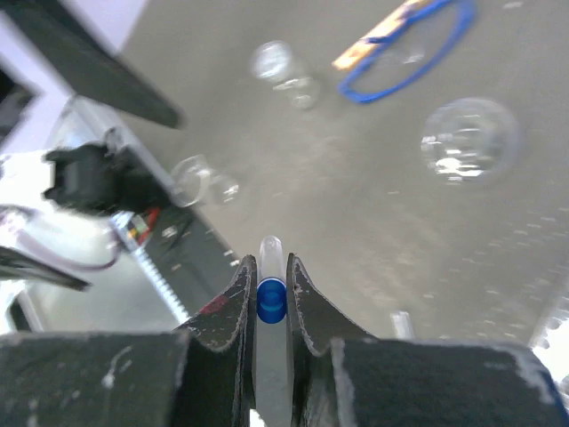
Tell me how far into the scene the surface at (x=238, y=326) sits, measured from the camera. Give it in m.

The surface at (x=238, y=326) sits about 0.077 metres away.

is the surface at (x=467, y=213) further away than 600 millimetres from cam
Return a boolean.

False

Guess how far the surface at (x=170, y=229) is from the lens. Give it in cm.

It's roughly 52.2 centimetres from the lens.

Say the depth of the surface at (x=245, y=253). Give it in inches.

Looks like 18.1 inches.

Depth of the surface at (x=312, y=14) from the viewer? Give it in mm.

Somewhere near 438 millimetres.

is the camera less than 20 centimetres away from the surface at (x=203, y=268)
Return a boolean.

False

